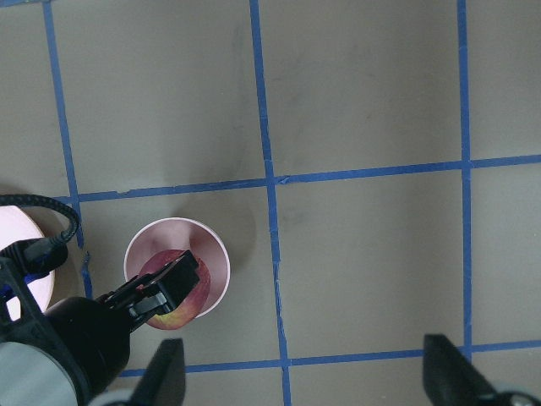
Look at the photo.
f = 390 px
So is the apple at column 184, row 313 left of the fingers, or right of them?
left
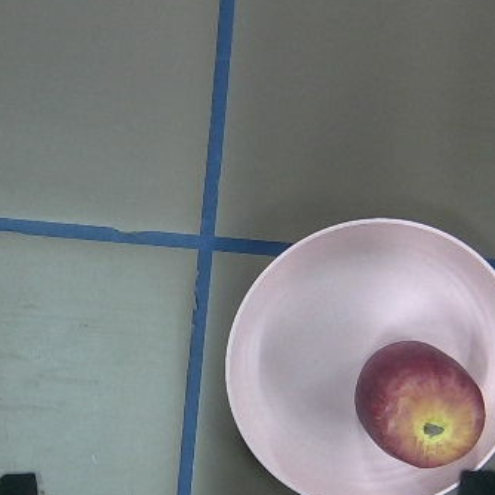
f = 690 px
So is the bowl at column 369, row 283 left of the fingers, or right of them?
right
